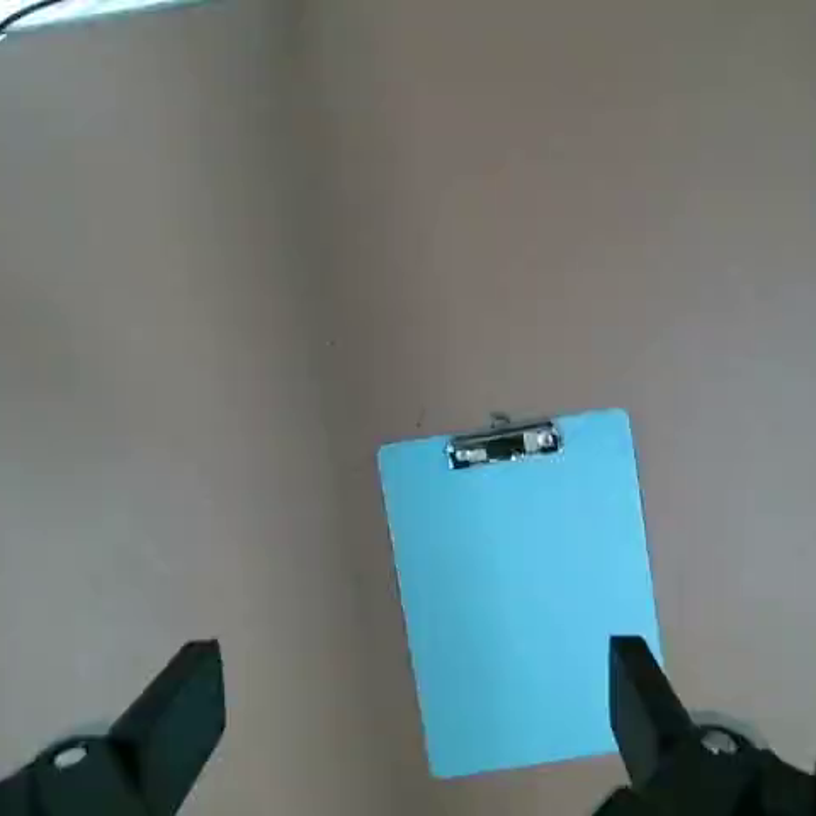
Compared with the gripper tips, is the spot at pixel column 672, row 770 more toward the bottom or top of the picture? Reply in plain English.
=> The spot at pixel column 672, row 770 is nearer the bottom of the picture than the gripper tips.
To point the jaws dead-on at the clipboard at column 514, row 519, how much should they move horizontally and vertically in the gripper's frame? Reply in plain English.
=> The in-plane displacement from the gripper axis to the clipboard at column 514, row 519 amounts to 5.6 cm right and 8.9 cm down.
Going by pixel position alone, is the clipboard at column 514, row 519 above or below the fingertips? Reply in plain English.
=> In the image, the clipboard at column 514, row 519 is above the fingertips.
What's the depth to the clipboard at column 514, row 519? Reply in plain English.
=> The camera's distance to the clipboard at column 514, row 519 comes out to 57.7 cm.
